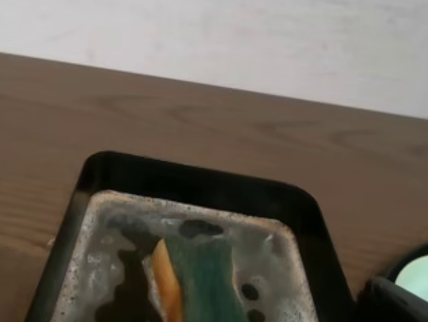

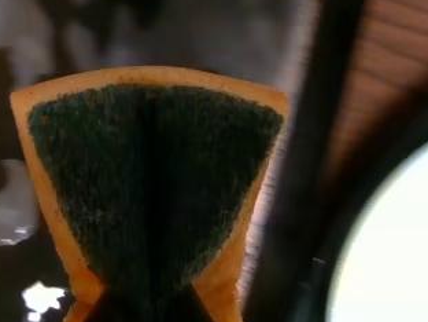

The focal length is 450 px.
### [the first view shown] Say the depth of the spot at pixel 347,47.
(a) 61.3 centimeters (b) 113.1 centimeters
a

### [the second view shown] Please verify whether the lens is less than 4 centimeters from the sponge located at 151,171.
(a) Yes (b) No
b

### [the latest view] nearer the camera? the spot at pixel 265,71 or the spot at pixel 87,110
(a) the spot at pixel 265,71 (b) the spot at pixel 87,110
b

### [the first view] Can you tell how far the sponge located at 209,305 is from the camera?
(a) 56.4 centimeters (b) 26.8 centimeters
b

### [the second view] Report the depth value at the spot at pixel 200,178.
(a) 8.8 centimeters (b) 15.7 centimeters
a

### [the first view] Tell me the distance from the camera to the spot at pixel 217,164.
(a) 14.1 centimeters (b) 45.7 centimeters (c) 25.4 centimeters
b

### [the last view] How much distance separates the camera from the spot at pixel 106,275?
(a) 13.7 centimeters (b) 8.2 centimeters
b

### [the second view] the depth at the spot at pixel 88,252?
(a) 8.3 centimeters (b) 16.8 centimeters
a

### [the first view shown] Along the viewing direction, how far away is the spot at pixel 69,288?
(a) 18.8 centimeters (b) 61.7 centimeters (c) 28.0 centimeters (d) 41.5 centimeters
c

